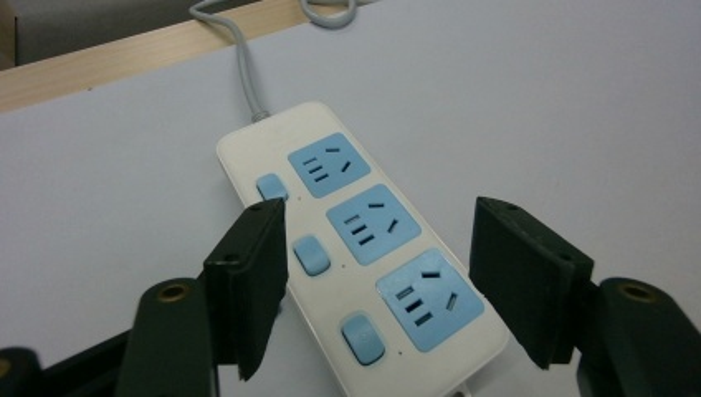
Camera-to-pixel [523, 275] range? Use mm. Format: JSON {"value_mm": 81}
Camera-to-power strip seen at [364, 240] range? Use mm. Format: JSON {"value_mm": 165}
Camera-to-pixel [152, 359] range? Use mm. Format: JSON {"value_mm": 52}
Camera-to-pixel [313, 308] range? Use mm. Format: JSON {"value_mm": 149}
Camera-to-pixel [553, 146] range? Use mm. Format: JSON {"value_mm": 241}
